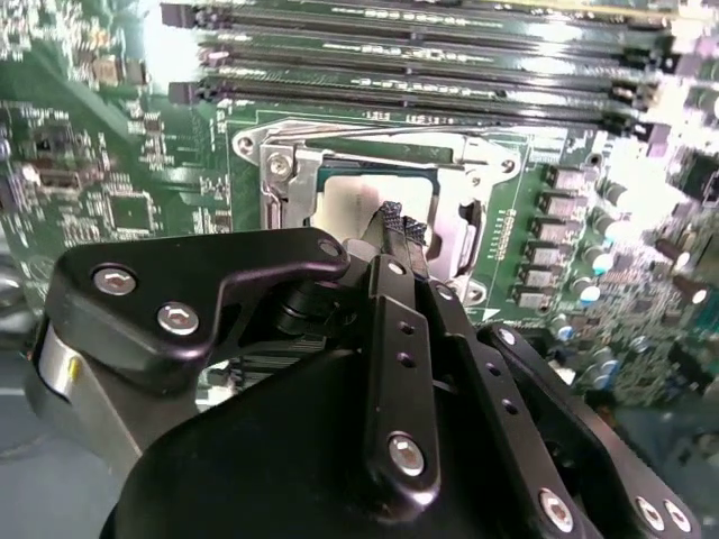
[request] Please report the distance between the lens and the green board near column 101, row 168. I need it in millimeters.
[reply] It's about 161 mm away.
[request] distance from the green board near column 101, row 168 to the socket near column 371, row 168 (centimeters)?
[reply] approx 9.8 cm
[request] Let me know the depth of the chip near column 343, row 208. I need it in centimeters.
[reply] It's 16.2 cm away.
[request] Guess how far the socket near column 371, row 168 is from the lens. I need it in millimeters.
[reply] It's about 157 mm away.
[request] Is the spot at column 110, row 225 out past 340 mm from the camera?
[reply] No.
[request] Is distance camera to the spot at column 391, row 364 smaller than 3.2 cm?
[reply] No.
